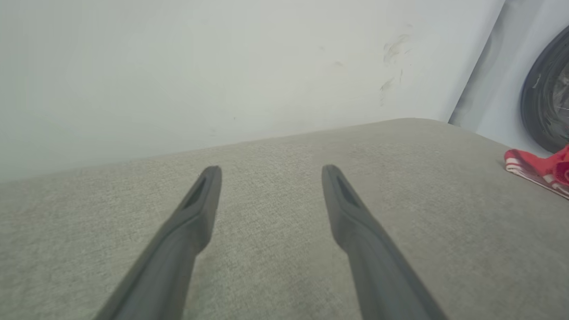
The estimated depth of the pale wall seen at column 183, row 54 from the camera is 37.2 cm.
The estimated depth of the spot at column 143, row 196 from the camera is 19.8 cm.
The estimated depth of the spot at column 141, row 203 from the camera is 19.0 cm.
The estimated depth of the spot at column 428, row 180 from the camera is 28.2 cm.
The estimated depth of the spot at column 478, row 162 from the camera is 35.1 cm.
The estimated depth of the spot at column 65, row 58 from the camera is 29.6 cm.
